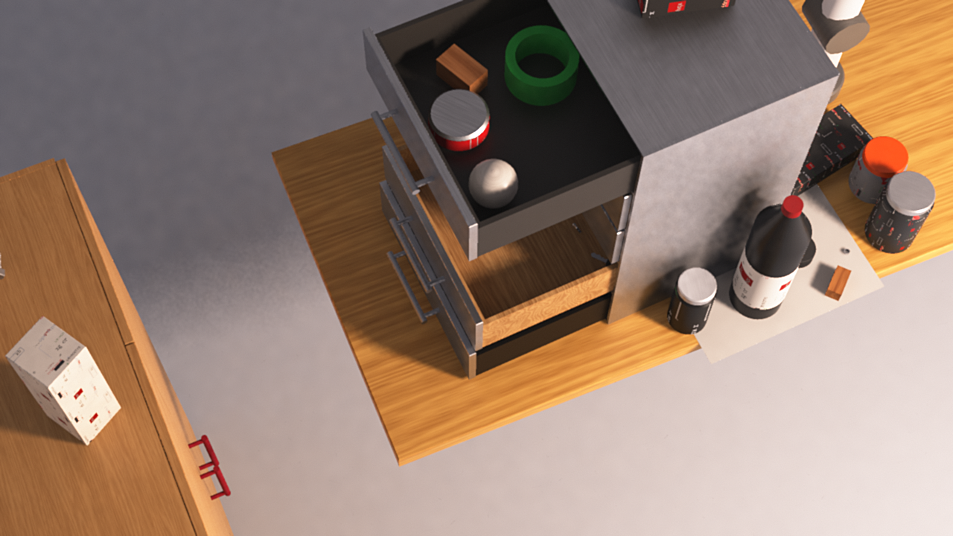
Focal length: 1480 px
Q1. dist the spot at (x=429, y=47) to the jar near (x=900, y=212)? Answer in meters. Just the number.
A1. 0.81

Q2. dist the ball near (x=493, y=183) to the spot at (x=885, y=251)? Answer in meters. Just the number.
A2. 0.83

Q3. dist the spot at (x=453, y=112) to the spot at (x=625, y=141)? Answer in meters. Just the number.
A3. 0.24

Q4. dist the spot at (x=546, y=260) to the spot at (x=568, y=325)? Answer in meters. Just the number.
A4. 0.11

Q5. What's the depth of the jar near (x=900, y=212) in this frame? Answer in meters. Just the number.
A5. 2.35

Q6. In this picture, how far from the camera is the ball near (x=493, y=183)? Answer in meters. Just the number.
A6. 1.96

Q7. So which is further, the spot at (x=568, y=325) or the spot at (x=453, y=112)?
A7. spot at (x=568, y=325)

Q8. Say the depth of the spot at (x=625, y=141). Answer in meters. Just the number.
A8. 2.06

